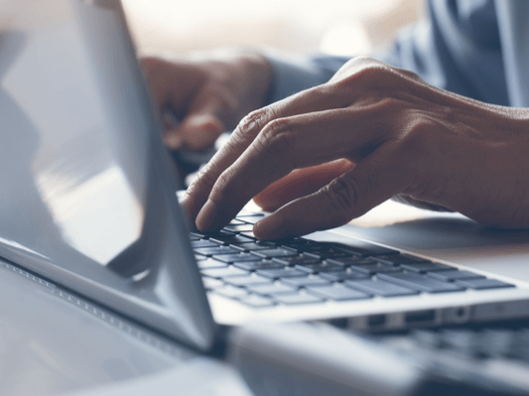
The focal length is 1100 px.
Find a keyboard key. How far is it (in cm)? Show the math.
Position in the image: (420, 283)
Endpoints: (378, 274), (463, 290)
Size in pixels = √((463 − 378)² + (290 − 274)²) = 86 px
Actual size ≈ 3.2 cm
Distance from the camera = focal length × actual size / size in pixels = 1100 × 3.2 / 86 = 40.9 cm
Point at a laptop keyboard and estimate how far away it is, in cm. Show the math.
Position in the image: (319, 268)
Endpoints: (198, 259), (511, 285)
Size in pixels = √((511 − 198)² + (285 − 259)²) = 314 px
Actual size ≈ 12.4 cm
Distance from the camera = focal length × actual size / size in pixels = 1100 × 12.4 / 314 = 43.4 cm
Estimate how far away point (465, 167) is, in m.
0.55
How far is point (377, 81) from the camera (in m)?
0.58
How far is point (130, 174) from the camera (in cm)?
37.2
